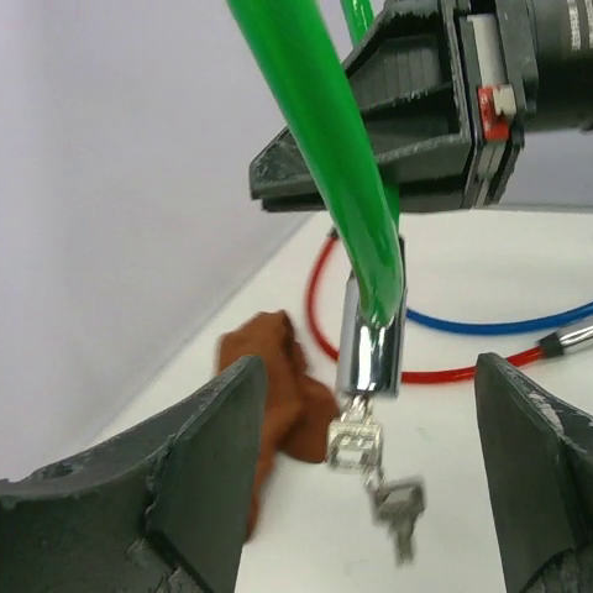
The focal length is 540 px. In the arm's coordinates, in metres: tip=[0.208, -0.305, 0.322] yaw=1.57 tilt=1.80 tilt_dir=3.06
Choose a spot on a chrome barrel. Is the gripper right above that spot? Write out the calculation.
Chrome barrel: at (367, 352)
Spot straight below the gripper: below the picture
Offset right in the picture ≈ -0.005 m
Offset up in the picture ≈ 0.020 m
Picture right, in the arm's axes = (cos(yaw), sin(yaw)) = (cos(1.57), sin(1.57)) = (0.001, 1.000)
Picture up, in the arm's axes = (-sin(yaw), cos(yaw)) = (-1.000, 0.001)
Move = offset right * picture right + offset up * picture up = -0.005 * (0.001, 1.000) + 0.020 * (-1.000, 0.001) = (-0.020, -0.005) m
Target = tip + move = (0.208, -0.305) + (-0.020, -0.005) = (0.188, -0.310) m
Length of the move = sqrt((-0.020)^2 + (-0.005)^2) = 0.021 m
Lined up (within 0.02 m)? 0.021 >= 0.02, so no
